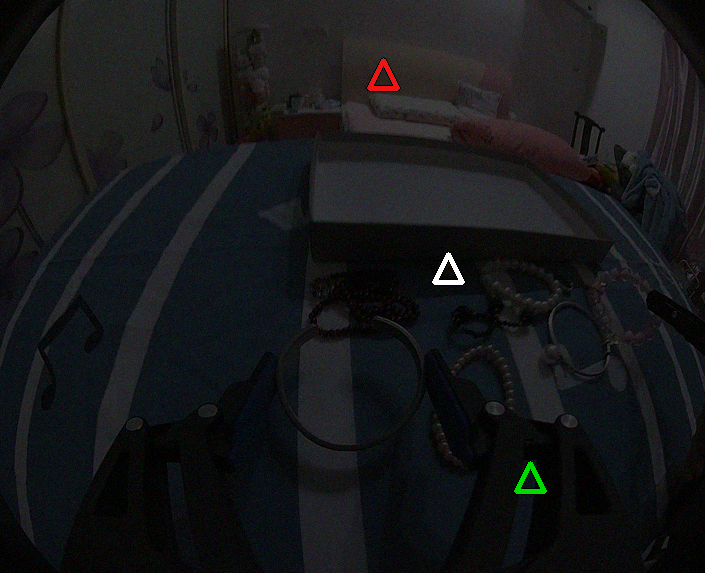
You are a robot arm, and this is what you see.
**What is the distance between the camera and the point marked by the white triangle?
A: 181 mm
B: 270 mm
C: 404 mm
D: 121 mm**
A

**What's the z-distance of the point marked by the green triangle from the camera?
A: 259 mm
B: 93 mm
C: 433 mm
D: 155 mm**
B

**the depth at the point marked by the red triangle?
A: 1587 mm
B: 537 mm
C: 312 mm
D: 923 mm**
A

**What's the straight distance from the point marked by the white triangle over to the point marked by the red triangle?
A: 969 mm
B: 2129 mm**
B

